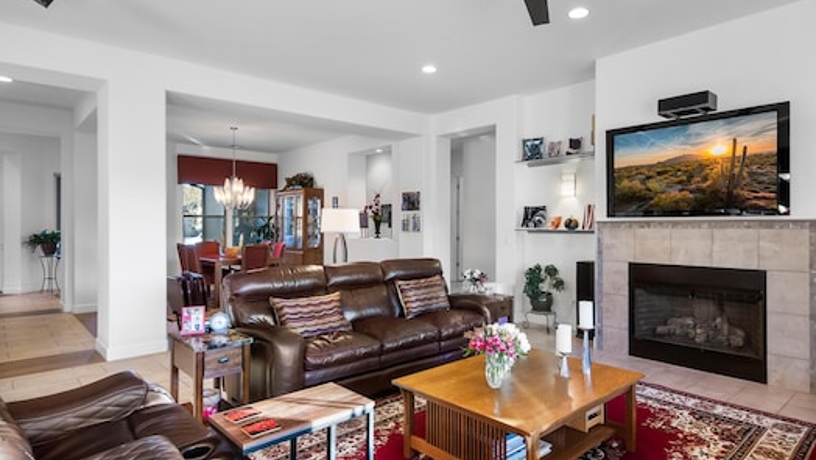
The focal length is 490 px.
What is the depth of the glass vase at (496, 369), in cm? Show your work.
Endpoints: (495, 354), (495, 389)
True size ≈ 17.6 cm
Size in the image = 389 - 354 = 35 px
Distance = focal length · true size / size in the image = 490 · 17.6 / 35 = 246.4 cm
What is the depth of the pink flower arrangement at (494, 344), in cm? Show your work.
Endpoints: (466, 348), (530, 345)
True size ≈ 32.7 cm
Size in the image = √((530 - 466)² + (348 - 345)²) = 64 px
Distance = focal length · true size / size in the image = 490 · 32.7 / 64 = 250.4 cm
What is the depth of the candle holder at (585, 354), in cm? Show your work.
Endpoints: (585, 328), (585, 374)
True size ≈ 26.6 cm
Size in the image = 374 - 328 = 46 px
Distance = focal length · true size / size in the image = 490 · 26.6 / 46 = 283.3 cm
